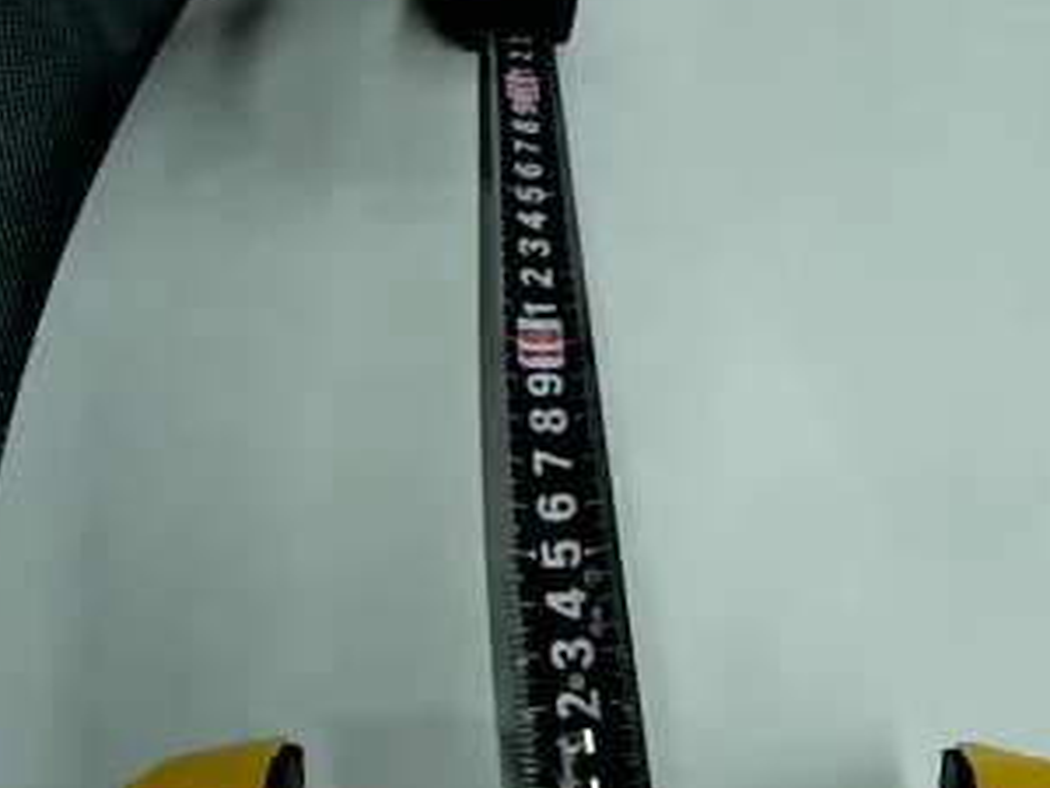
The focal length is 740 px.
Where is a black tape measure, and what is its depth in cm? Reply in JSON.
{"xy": [579, 765], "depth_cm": 12.1}
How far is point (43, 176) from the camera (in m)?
0.214
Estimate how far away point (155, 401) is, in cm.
16.7
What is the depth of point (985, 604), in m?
0.151
